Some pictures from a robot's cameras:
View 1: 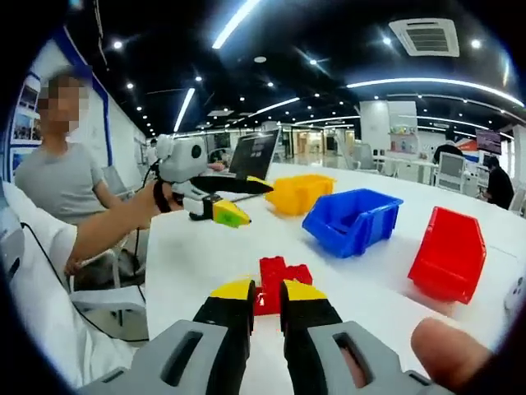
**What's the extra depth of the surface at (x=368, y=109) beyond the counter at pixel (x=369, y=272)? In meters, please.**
3.920

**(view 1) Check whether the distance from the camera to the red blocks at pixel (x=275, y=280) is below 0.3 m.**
yes

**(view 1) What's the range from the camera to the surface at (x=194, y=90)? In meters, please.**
3.369

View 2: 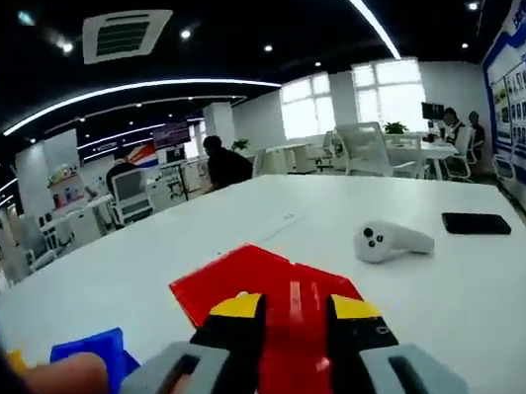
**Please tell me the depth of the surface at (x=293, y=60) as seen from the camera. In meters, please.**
3.631

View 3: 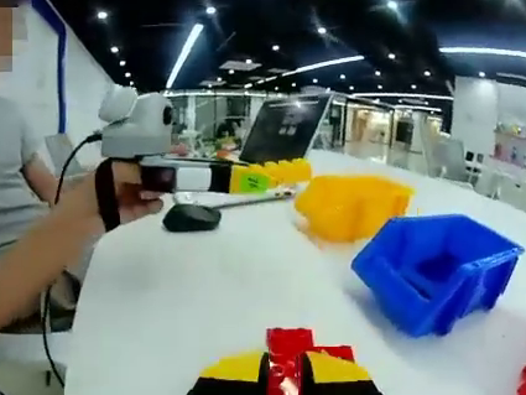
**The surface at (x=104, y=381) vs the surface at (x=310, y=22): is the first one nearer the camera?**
yes

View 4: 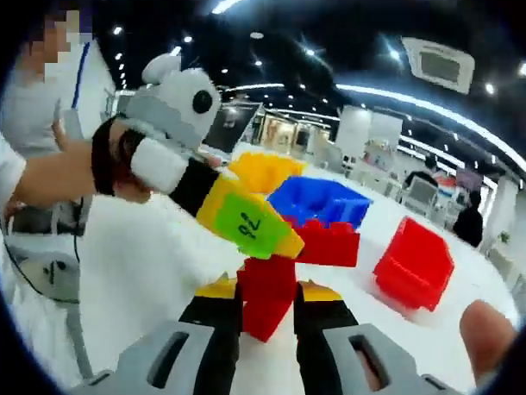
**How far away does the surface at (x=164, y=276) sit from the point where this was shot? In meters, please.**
0.148

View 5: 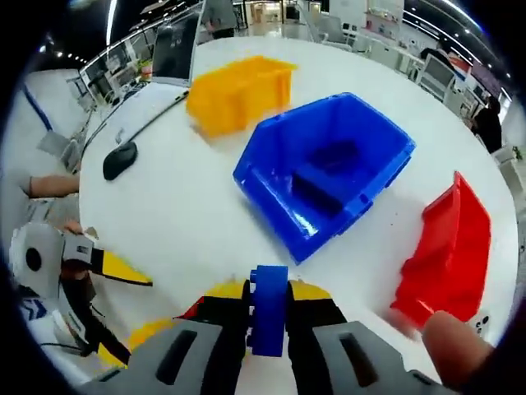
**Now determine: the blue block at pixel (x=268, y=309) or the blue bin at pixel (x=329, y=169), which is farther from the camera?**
blue bin

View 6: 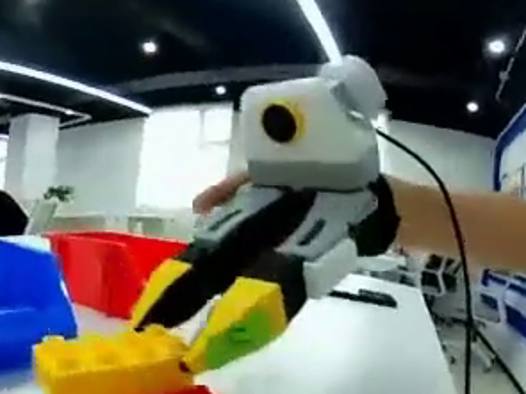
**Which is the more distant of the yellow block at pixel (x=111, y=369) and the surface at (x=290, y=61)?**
surface at (x=290, y=61)

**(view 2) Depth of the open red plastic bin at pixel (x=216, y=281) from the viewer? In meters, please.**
0.189

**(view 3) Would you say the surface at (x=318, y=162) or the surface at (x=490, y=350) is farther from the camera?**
surface at (x=318, y=162)

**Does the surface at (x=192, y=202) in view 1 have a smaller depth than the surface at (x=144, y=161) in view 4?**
no

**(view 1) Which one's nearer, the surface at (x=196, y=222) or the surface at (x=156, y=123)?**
surface at (x=196, y=222)

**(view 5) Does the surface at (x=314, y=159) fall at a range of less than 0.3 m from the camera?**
yes

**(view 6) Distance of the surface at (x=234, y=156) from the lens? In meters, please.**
5.131

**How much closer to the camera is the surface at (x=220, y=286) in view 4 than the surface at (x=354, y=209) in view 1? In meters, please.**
0.258

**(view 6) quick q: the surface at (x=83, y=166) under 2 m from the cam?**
no

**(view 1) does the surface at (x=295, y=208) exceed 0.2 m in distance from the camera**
yes

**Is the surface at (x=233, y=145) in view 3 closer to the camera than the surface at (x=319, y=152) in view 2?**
yes

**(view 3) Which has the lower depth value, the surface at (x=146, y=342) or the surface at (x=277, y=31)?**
surface at (x=146, y=342)

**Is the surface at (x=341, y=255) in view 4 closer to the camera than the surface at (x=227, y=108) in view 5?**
yes

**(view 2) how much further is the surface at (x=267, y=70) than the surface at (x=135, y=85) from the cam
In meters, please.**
1.271

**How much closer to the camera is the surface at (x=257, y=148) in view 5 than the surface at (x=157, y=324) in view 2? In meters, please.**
0.063

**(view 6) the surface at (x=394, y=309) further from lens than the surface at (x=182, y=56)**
no

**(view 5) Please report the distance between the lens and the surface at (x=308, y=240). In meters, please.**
0.127

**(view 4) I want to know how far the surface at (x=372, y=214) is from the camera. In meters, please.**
0.489

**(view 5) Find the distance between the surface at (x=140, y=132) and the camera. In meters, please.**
0.300

